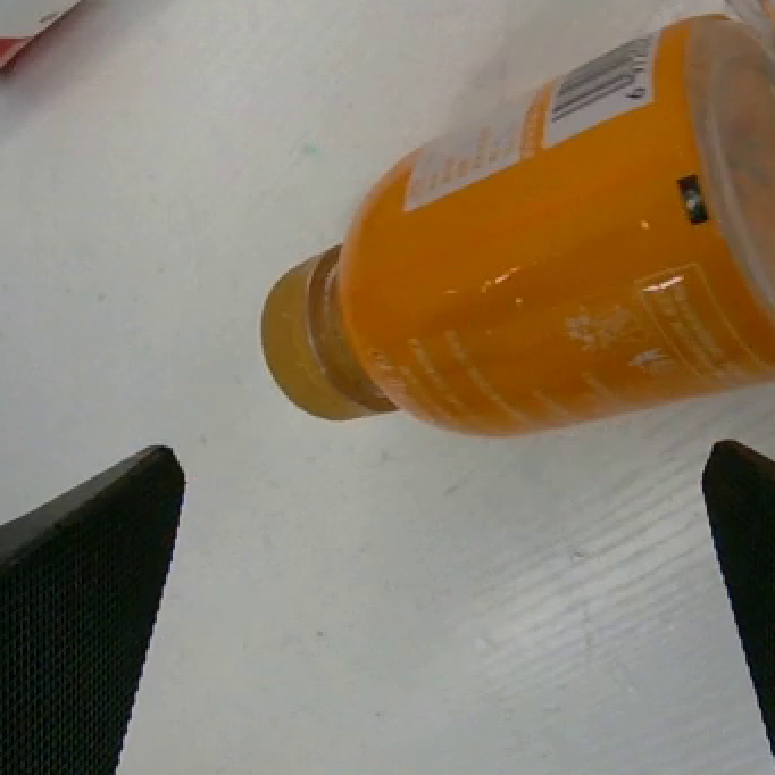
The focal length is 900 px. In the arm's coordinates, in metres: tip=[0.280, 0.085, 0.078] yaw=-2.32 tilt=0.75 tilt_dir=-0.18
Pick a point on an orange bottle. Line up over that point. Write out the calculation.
Orange bottle: pixel (582, 239)
Where the gripper would land: (479, 425)
Offset right in the picture: about 0.021 m
Offset up in the picture: about 0.036 m
Picture right, in the arm's axes = (cos(yaw), sin(yaw)) = (cos(-2.32), sin(-2.32)) = (-0.681, -0.732)
Picture up, in the arm's axes = (-sin(yaw), cos(yaw)) = (0.732, -0.681)
Move = offset right * picture right + offset up * picture up = 0.021 * (-0.681, -0.732) + 0.036 * (0.732, -0.681) = (0.012, -0.040) m
New position = tip + move = (0.280, 0.085) + (0.012, -0.040) = (0.292, 0.045) m
Distance to move = sqrt(0.012^2 + (-0.040)^2) = 0.042 m
Lined up before the move (within 0.02 m)? 0.042 >= 0.02, so no
